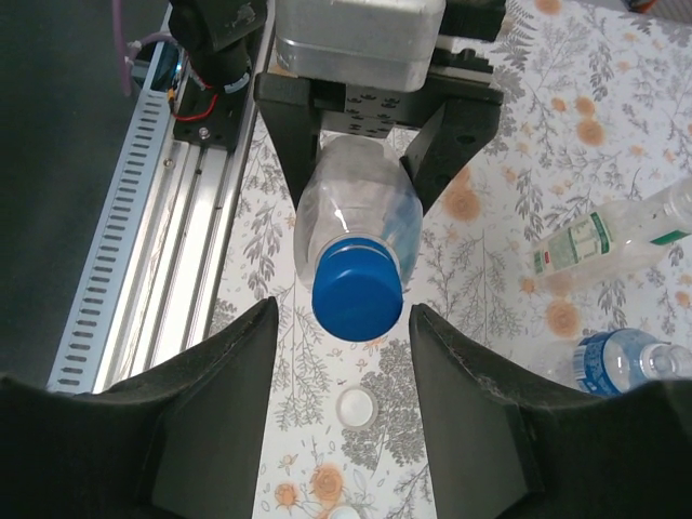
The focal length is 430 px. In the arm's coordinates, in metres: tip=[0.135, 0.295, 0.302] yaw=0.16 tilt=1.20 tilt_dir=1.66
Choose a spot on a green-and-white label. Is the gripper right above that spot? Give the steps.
Green-and-white label: at (579, 249)
Spot straight below the gripper: (343, 312)
Error right in the image: about 0.256 m
Error up in the image: about 0.108 m
Image right, in the arm's axes = (cos(yaw), sin(yaw)) = (cos(0.16), sin(0.16)) = (0.987, 0.159)
Image up, in the arm's axes = (-sin(yaw), cos(yaw)) = (-0.159, 0.987)
Move = error right * image right + error up * image up = 0.256 * (0.987, 0.159) + 0.108 * (-0.159, 0.987) = (0.236, 0.147) m
Target = tip + move = (0.135, 0.295) + (0.236, 0.147) = (0.371, 0.442) m
Distance to move = sqrt(0.236^2 + 0.147^2) = 0.278 m
Lined up (within 0.02 m)? 0.278 >= 0.02, so no
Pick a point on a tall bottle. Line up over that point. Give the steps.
Tall bottle: at (649, 225)
Spot straight below the gripper: (343, 312)
Error right in the image: about 0.265 m
Error up in the image: about 0.103 m
Image right, in the arm's axes = (cos(yaw), sin(yaw)) = (cos(0.16), sin(0.16)) = (0.987, 0.159)
Image up, in the arm's axes = (-sin(yaw), cos(yaw)) = (-0.159, 0.987)
Move = error right * image right + error up * image up = 0.265 * (0.987, 0.159) + 0.103 * (-0.159, 0.987) = (0.245, 0.144) m
Target = tip + move = (0.135, 0.295) + (0.245, 0.144) = (0.380, 0.439) m
Distance to move = sqrt(0.245^2 + 0.144^2) = 0.284 m
Lined up already (within 0.02 m)? 0.284 >= 0.02, so no
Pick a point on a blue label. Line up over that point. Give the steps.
Blue label: at (600, 363)
Spot straight below the gripper: (343, 312)
Error right in the image: about 0.242 m
Error up in the image: about -0.002 m
Image right, in the arm's axes = (cos(yaw), sin(yaw)) = (cos(0.16), sin(0.16)) = (0.987, 0.159)
Image up, in the arm's axes = (-sin(yaw), cos(yaw)) = (-0.159, 0.987)
Move = error right * image right + error up * image up = 0.242 * (0.987, 0.159) + (-0.002) * (-0.159, 0.987) = (0.239, 0.037) m
Target = tip + move = (0.135, 0.295) + (0.239, 0.037) = (0.374, 0.332) m
Distance to move = sqrt(0.239^2 + 0.037^2) = 0.242 m
Lined up already (within 0.02 m)? 0.242 >= 0.02, so no
